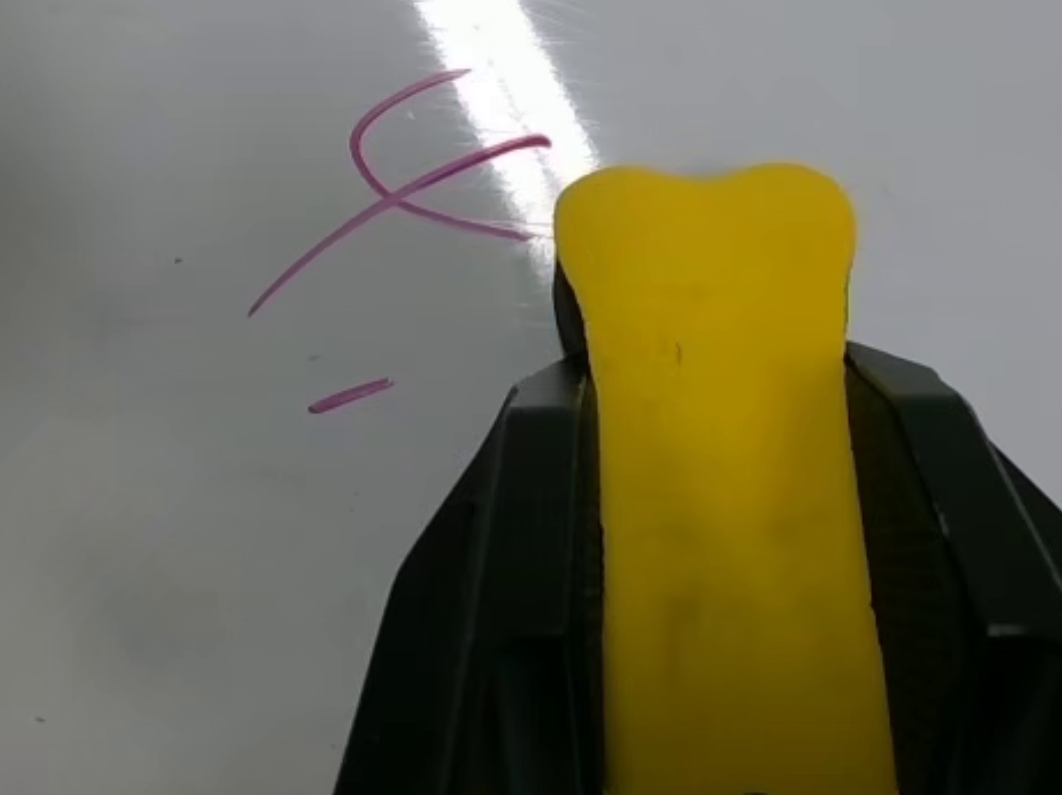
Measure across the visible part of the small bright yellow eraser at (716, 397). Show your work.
Physical size ≈ 6.1 cm
Edges: (701, 180), (746, 794)
Size in pixels = √((746 − 701)² + (794 − 180)²) = 616 px
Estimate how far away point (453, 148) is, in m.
0.123
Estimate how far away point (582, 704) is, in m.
0.064
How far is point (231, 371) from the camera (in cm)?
11.4
